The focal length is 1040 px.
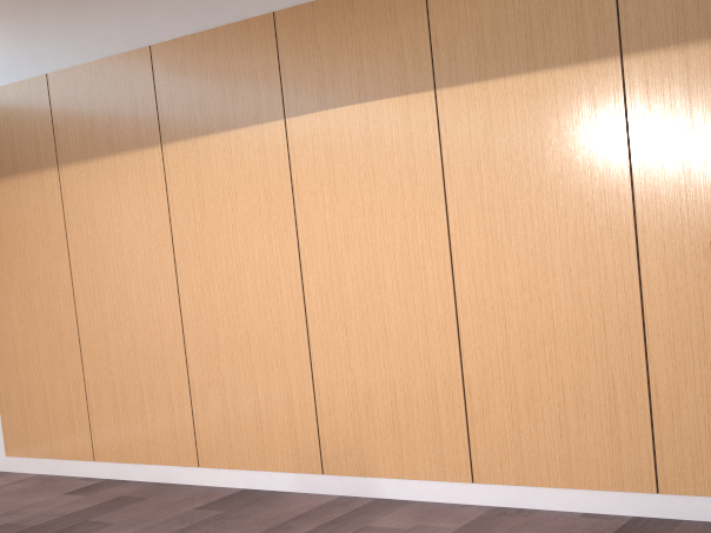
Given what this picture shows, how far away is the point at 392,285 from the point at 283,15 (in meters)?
1.80

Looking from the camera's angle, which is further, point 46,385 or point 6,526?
point 46,385

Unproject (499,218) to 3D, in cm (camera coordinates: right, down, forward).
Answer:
(79, -26, 574)

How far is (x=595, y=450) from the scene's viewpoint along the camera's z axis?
217 inches

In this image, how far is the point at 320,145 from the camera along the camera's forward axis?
639 centimetres

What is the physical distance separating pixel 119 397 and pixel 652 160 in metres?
4.27

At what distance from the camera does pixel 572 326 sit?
5.54m

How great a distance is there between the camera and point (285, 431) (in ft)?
22.1

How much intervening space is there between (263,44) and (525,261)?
222 centimetres

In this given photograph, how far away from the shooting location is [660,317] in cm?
527

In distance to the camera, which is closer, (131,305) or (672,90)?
(672,90)

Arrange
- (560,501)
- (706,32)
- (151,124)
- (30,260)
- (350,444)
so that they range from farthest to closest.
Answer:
(30,260) > (151,124) > (350,444) > (560,501) > (706,32)

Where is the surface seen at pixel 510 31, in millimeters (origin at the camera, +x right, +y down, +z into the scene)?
(823, -1250, 5620)

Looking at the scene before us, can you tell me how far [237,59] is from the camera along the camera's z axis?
22.0ft

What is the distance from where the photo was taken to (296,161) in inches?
256

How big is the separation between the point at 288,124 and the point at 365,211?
0.78m

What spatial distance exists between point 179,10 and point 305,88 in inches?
46.5

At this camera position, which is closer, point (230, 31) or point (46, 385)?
point (230, 31)

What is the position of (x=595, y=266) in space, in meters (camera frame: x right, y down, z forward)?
(1.25, 0.00, 5.45)

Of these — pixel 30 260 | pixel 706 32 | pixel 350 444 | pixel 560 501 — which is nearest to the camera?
pixel 706 32

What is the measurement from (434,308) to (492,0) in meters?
1.73

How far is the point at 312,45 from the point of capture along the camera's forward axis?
6369 mm

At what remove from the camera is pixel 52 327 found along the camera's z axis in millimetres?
7984
